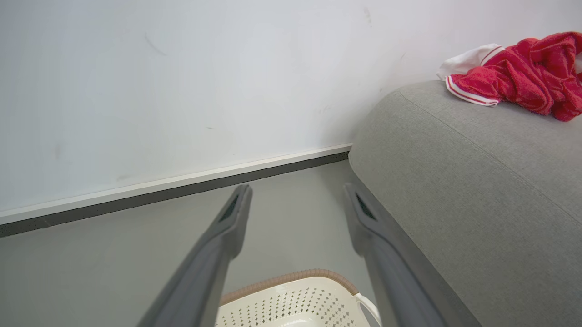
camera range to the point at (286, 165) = 27.5in
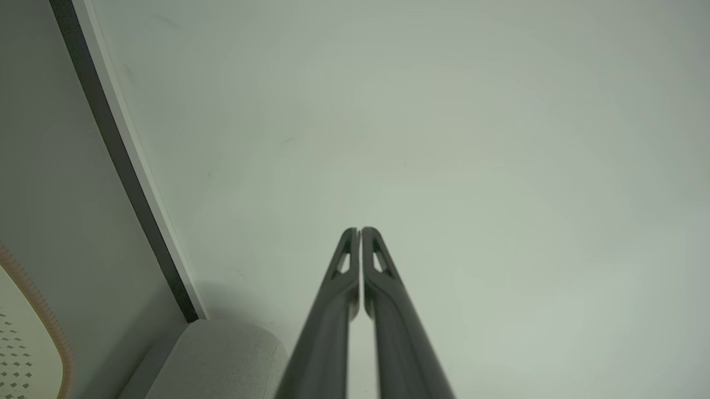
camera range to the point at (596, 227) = 25.7in
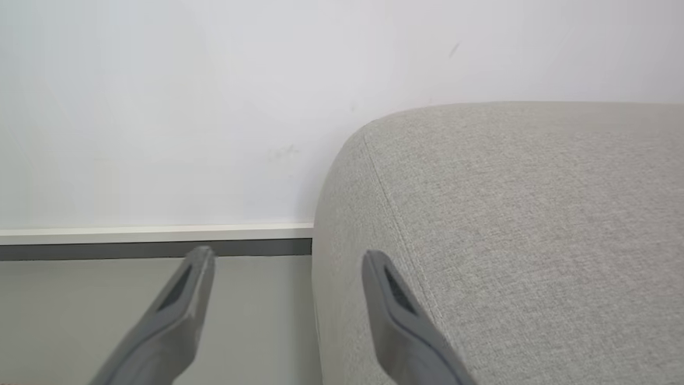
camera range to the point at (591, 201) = 10.0in
